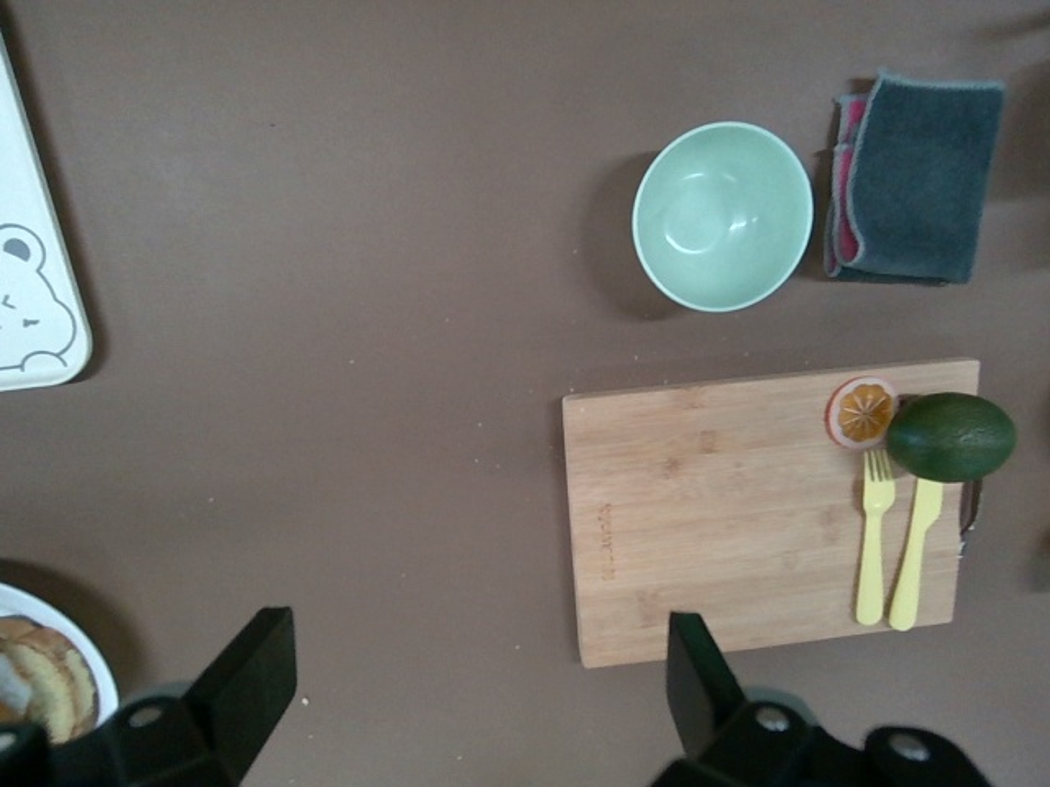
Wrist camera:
1. Given the green bowl at (724, 215), is the folded dark cloth at (916, 176) left or right of it in the image?
Right
2. Hey, in this wrist-cam shot, is the green bowl at (724, 215) down or up from the dried orange slice?
Up
3. When the green bowl at (724, 215) is moved to the avocado, does it go right or left in the photo?
Right
4. Based on the photo, is the folded dark cloth at (916, 176) too wide to grip with fingers that open to 20 centimetres? (yes/no)
No
5. Is the green bowl at (724, 215) more than 20 centimetres wide? (yes/no)
No
6. In the displayed image, does the avocado lie down or up relative to the folded dark cloth at (916, 176)?
Down
